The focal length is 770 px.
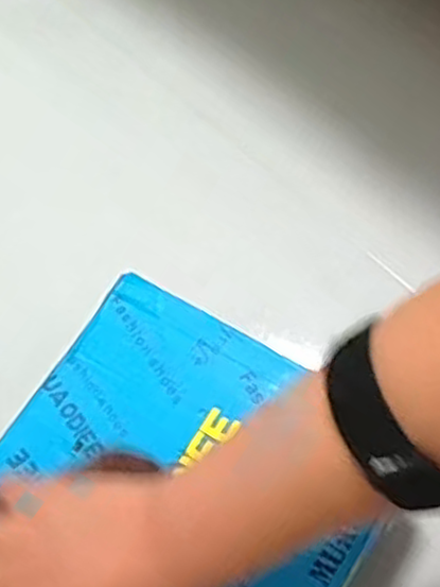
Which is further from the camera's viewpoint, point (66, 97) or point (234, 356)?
point (66, 97)

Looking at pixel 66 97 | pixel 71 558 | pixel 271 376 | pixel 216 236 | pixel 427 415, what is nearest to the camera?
pixel 427 415

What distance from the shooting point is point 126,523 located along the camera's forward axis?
32.5 cm

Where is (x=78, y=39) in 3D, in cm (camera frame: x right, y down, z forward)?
(-11.9, -21.5, 72.1)

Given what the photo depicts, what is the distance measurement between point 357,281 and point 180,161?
7.27 inches

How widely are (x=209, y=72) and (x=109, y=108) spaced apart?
90mm

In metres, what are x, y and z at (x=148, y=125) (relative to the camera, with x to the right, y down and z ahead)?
(-0.057, -0.137, 0.681)

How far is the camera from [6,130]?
2.341ft

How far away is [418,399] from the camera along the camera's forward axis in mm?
245

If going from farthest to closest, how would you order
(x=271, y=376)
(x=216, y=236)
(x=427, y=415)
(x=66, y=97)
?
(x=66, y=97) → (x=216, y=236) → (x=271, y=376) → (x=427, y=415)

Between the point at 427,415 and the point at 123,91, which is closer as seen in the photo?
the point at 427,415

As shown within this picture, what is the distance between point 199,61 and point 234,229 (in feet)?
0.51

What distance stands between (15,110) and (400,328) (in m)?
0.54

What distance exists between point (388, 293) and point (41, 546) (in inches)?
12.98

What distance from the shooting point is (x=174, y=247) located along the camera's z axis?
64.5cm

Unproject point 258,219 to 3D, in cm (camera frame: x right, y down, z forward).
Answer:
(3.2, -5.7, 63.1)

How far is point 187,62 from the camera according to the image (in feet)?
2.26

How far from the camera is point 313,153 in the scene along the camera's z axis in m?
0.63

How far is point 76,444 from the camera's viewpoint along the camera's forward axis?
1.433ft

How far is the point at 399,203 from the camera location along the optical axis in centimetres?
59.1

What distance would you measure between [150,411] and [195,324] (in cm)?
5.8

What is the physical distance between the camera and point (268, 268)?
0.62 metres

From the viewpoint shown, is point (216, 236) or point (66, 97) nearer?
point (216, 236)
